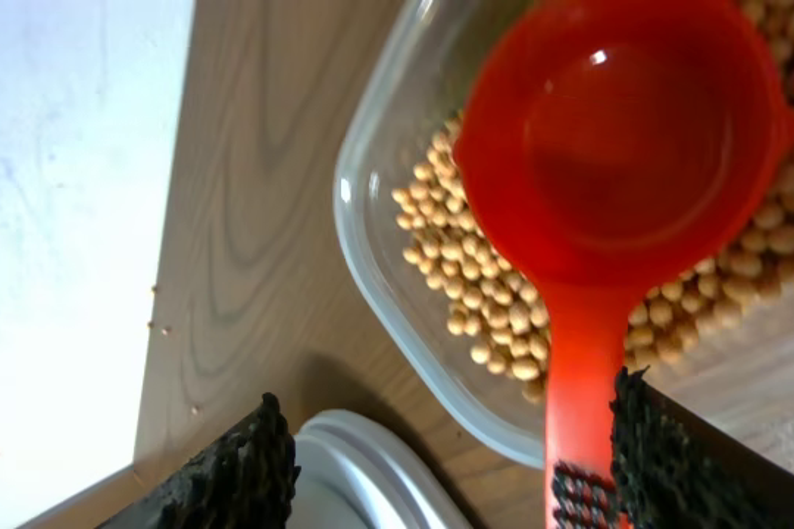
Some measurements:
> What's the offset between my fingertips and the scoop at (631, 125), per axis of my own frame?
right 0.05m, up 0.05m, forward 0.04m
